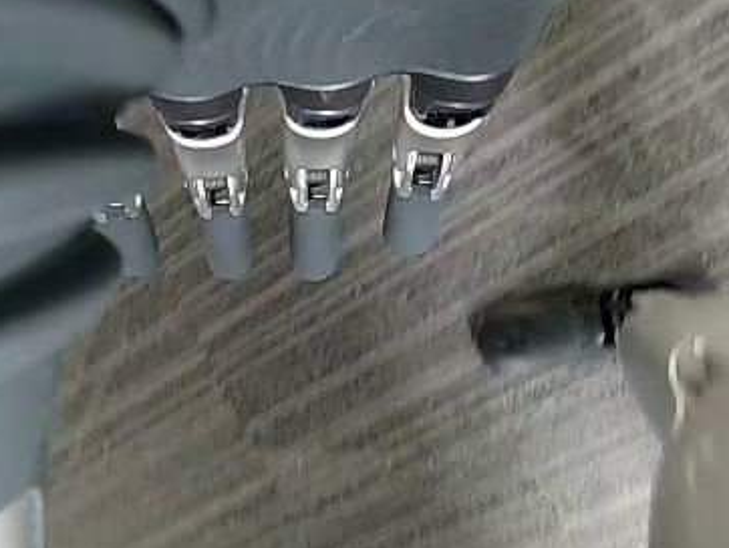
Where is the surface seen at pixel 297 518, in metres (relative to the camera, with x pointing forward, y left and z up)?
(0.652, 0.071, -0.261)

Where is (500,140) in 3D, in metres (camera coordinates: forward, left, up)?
(0.600, -0.118, 0.117)

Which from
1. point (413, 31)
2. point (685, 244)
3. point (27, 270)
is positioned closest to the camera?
point (27, 270)

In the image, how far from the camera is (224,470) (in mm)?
667

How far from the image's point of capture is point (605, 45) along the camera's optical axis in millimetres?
584

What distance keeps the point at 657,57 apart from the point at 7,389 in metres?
0.615

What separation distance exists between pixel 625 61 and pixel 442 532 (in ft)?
1.481

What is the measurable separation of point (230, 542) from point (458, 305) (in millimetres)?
361

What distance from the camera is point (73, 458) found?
0.711 m

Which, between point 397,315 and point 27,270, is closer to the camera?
point 27,270

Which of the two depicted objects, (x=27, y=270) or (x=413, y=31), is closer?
(x=27, y=270)

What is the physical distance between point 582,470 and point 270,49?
58.1cm

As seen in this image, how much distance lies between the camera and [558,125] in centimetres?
59.2

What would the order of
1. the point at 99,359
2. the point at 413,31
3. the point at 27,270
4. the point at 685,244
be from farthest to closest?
the point at 99,359
the point at 685,244
the point at 413,31
the point at 27,270

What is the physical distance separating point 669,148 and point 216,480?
1.754 feet

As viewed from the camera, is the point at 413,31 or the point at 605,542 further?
the point at 605,542

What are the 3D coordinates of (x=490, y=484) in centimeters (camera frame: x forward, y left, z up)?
(61.0, -11.9, -20.1)

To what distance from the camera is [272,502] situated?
2.157ft

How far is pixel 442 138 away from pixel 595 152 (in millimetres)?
451

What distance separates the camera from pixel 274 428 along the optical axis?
25.68 inches

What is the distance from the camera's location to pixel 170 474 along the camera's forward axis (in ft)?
2.242

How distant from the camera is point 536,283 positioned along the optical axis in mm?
597

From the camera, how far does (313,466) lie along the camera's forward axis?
64.5cm
